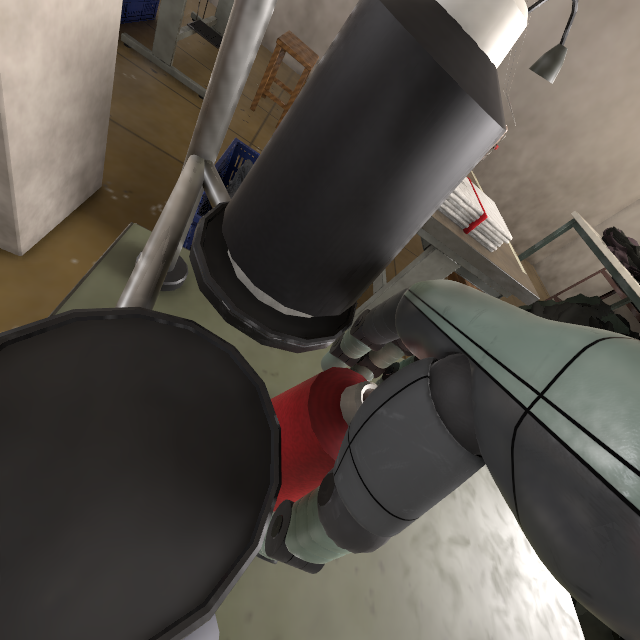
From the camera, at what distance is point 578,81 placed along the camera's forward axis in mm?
3197

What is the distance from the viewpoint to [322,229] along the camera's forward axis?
0.350 ft

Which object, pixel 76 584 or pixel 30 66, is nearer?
pixel 76 584

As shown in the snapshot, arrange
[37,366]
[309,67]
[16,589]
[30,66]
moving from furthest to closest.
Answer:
[309,67]
[30,66]
[37,366]
[16,589]

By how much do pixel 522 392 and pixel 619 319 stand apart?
9.850ft

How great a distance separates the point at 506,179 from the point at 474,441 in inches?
191.72

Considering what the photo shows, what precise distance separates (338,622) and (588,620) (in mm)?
1503

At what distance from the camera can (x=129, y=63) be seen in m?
1.737

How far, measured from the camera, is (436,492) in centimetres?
8.9

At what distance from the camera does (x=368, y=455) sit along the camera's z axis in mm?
94

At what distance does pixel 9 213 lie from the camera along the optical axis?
0.808 metres

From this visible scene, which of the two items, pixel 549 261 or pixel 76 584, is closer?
pixel 76 584

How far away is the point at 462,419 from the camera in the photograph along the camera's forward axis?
8.1cm

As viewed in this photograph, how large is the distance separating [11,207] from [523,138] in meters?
4.570

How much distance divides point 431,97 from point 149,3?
3.022 m

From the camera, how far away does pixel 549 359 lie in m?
0.068

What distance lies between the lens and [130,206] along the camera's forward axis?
4.055ft

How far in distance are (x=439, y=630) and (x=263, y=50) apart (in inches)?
163.16

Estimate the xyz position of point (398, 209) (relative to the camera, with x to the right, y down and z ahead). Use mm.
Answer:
(25, -36, 102)

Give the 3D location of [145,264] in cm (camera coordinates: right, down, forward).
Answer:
(-7.1, -2.3, 12.9)

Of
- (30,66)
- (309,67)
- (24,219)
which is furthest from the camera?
(309,67)

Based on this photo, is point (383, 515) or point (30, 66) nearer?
point (383, 515)

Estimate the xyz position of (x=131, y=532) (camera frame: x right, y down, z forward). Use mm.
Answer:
(-46, 52, 77)
